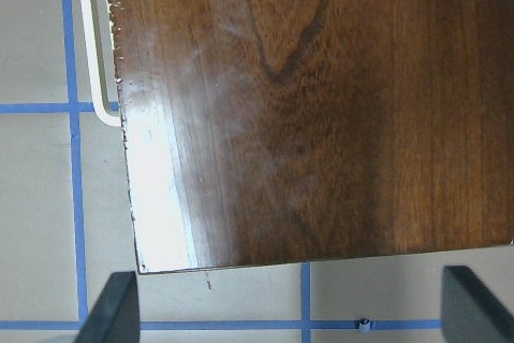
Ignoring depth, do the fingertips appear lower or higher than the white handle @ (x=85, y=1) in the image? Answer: lower
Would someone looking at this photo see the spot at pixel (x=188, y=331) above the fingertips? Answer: no
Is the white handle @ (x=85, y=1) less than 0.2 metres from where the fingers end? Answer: no
